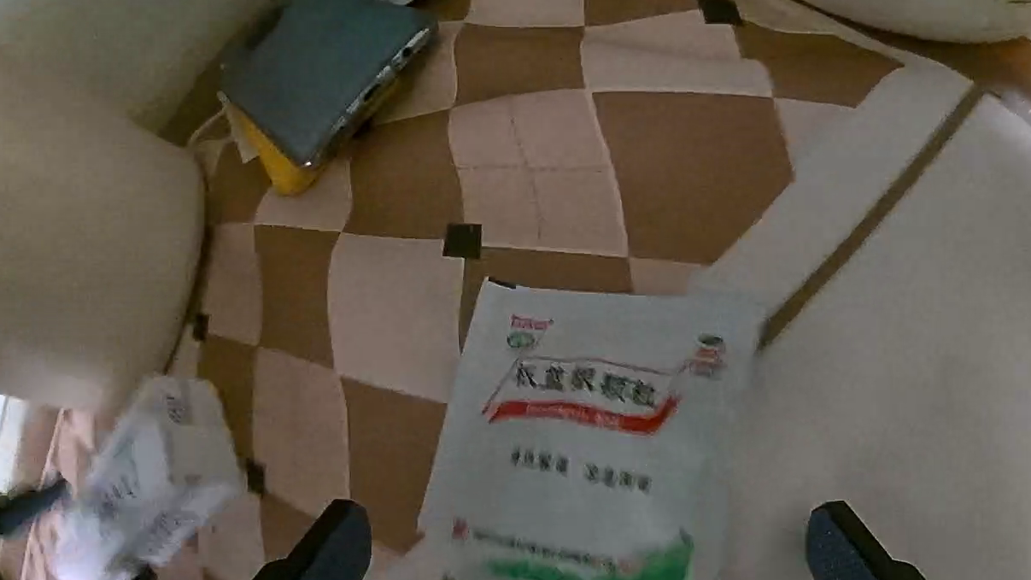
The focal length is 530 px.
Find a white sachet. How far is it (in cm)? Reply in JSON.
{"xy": [582, 448], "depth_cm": 12.5}
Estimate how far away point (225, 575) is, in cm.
16.2
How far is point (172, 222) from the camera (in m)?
0.181
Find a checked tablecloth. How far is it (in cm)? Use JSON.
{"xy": [524, 159], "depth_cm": 15.1}
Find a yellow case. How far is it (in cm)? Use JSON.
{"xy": [284, 169], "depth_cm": 17.7}
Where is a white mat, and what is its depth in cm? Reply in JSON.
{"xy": [975, 372], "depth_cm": 10.4}
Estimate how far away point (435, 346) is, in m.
0.149
